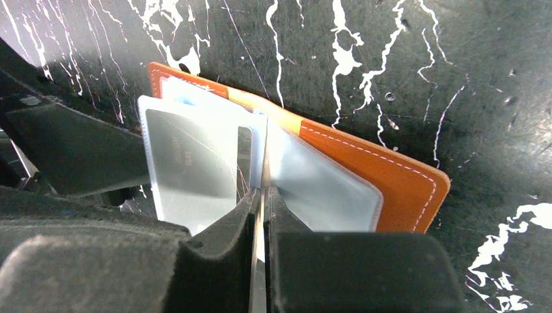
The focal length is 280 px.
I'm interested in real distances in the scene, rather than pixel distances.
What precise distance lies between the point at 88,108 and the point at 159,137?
0.038 meters

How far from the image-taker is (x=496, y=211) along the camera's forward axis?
0.093 meters

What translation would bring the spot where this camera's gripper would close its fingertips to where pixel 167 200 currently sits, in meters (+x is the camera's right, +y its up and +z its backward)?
(-0.058, -0.007, -0.020)

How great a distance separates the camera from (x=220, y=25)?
12.9 centimetres

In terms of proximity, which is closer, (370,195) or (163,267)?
(163,267)

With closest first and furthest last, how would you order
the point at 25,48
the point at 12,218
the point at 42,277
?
1. the point at 42,277
2. the point at 12,218
3. the point at 25,48

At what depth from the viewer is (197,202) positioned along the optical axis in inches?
6.52

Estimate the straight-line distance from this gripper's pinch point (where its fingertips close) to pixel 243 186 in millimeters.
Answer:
10

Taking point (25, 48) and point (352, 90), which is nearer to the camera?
point (352, 90)

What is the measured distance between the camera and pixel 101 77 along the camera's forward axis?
217 mm

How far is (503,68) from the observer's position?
7.8 cm

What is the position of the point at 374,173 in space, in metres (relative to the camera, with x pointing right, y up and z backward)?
(0.036, -0.005, -0.104)

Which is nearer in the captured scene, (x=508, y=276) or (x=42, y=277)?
(x=42, y=277)

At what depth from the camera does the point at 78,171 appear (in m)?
0.151

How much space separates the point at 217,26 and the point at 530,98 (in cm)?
12.0

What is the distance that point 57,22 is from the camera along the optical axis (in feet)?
0.734

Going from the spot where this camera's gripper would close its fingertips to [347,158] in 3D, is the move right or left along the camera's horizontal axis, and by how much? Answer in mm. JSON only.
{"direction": "right", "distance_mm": 35}

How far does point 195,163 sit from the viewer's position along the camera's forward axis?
0.152 m

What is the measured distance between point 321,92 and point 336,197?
4.3 cm

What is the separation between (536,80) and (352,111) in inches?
2.07

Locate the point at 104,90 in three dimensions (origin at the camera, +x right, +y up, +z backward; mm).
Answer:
(-137, 55, -223)

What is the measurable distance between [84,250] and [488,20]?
0.103 metres

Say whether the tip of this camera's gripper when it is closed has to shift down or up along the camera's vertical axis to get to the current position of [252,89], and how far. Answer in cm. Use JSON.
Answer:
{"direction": "up", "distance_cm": 5.1}

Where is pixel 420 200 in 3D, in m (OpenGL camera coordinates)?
(0.050, -0.014, -0.097)

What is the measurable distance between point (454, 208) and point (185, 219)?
144 millimetres

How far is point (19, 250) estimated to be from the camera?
0.106 ft

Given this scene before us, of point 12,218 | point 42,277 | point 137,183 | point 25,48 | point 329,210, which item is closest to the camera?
point 42,277
